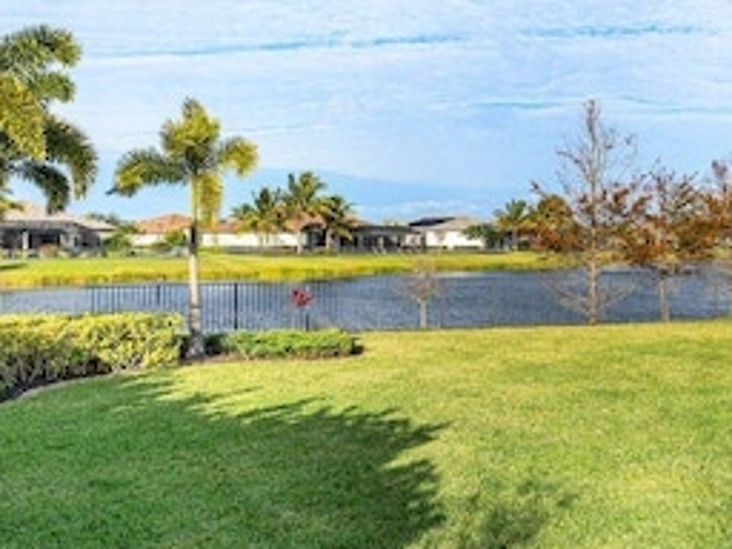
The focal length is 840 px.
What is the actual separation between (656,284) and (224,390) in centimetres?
1377

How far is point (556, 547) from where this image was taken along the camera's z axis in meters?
4.46

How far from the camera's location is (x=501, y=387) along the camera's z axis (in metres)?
9.52

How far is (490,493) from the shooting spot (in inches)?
218

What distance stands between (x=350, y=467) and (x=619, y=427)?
242 cm

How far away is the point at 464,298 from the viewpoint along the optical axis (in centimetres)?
2610

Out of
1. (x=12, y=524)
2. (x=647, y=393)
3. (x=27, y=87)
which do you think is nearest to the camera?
(x=12, y=524)

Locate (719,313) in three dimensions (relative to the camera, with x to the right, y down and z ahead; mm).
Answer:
(9427, 1083, 21130)

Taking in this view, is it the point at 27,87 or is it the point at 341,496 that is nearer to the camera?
the point at 341,496

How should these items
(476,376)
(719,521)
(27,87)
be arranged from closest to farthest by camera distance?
(719,521) < (476,376) < (27,87)

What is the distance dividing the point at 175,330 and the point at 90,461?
5.77 m

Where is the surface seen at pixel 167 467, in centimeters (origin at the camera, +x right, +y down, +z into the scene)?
(-135, 139, 666)

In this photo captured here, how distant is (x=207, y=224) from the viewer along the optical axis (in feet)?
51.8

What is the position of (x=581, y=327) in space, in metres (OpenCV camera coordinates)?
(4.43, 1.10, 16.68)

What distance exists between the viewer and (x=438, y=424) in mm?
7729

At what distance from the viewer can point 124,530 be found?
526 centimetres

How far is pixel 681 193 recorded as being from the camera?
18.3 m

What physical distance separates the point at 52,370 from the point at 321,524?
7.13 meters

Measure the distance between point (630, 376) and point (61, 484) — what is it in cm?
637

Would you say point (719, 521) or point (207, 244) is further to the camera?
point (207, 244)

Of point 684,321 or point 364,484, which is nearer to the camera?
point 364,484

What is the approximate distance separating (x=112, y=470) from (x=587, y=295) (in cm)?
1480

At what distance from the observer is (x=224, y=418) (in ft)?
27.7
